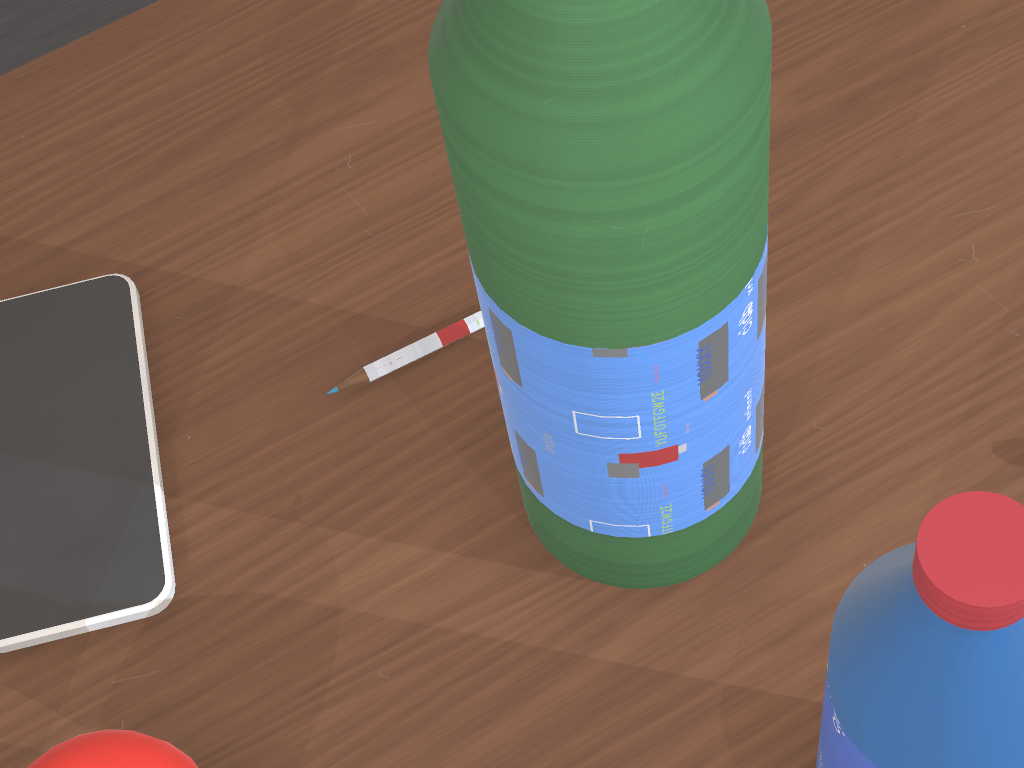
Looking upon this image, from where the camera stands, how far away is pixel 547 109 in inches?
16.38

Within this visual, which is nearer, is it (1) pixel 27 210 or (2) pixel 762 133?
(2) pixel 762 133

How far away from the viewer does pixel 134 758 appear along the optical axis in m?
0.538

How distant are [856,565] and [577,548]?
99mm

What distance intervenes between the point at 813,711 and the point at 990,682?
6.73 inches

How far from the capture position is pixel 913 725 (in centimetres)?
43.3

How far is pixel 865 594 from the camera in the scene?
0.448 m

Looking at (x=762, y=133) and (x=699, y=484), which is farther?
(x=699, y=484)

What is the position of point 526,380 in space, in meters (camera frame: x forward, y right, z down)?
(0.522, 0.004, -0.001)

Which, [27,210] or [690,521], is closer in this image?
[690,521]

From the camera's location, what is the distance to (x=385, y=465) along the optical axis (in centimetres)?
65.6

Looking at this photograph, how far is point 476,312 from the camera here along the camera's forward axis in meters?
0.688

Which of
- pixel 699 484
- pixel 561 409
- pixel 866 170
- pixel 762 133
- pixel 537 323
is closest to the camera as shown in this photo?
pixel 762 133

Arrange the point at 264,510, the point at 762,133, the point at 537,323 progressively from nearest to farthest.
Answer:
1. the point at 762,133
2. the point at 537,323
3. the point at 264,510

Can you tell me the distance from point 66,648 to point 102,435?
0.278 ft

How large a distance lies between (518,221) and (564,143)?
3.5 cm

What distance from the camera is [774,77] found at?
2.415 ft

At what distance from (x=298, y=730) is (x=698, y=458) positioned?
173mm

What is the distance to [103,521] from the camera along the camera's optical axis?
646 millimetres

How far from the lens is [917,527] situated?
618mm

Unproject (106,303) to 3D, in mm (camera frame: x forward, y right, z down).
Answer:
(701, -163, -32)

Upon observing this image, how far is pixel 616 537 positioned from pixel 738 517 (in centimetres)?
4.8

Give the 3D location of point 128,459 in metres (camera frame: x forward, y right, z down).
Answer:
(0.660, -0.145, 0.029)
